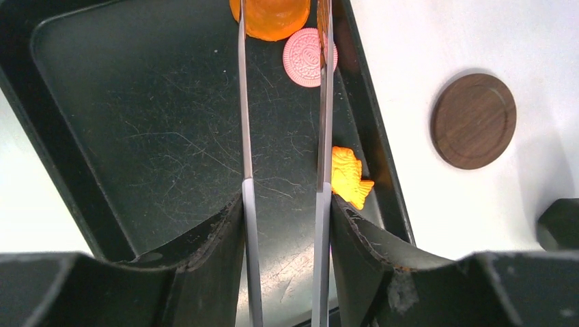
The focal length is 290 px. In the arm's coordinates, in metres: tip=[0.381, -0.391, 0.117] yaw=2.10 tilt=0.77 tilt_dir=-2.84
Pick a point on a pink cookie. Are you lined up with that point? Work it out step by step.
Pink cookie: pixel (300, 57)
Spot straight below the gripper: (264, 169)
Offset right in the picture ~ 0.029 m
Offset up in the picture ~ 0.090 m
Picture right, in the arm's axes = (cos(yaw), sin(yaw)) = (cos(2.10), sin(2.10)) = (-0.505, 0.863)
Picture up, in the arm's axes = (-sin(yaw), cos(yaw)) = (-0.863, -0.505)
Move = offset right * picture right + offset up * picture up = 0.029 * (-0.505, 0.863) + 0.090 * (-0.863, -0.505) = (-0.092, -0.020) m
Goal = tip + move = (0.381, -0.391) + (-0.092, -0.020) = (0.289, -0.411) m
Distance to move = sqrt((-0.092)**2 + (-0.020)**2) = 0.094 m
Lined up (within 0.02 m)? 0.094 >= 0.02, so no
